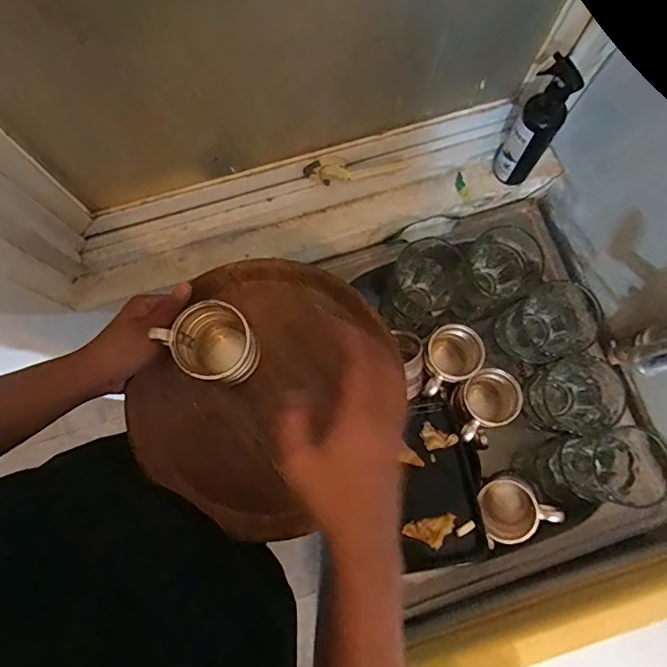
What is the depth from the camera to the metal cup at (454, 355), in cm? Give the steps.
Edge pixels: (473, 329), (424, 394)
True size across the view: about 11.7 cm
Size in pixels = sqrt((473 - 424)^2 + (394 - 329)^2) = 81 px
Focal length: about 500 px
Distance from the camera = focal length * true size / size in pixels = 500 * 11.7 / 81 = 72.2 cm
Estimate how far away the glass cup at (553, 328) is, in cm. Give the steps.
Edge pixels: (494, 322), (600, 322)
True size across the view: about 14.2 cm
Size in pixels = 600 - 494 = 106 px
Distance from the camera = focal length * true size / size in pixels = 500 * 14.2 / 106 = 67.0 cm
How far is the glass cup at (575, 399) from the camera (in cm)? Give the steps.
Edge pixels: (524, 393), (626, 393)
True size across the view: about 13.3 cm
Size in pixels = 626 - 524 = 102 px
Distance from the camera = focal length * true size / size in pixels = 500 * 13.3 / 102 = 65.2 cm
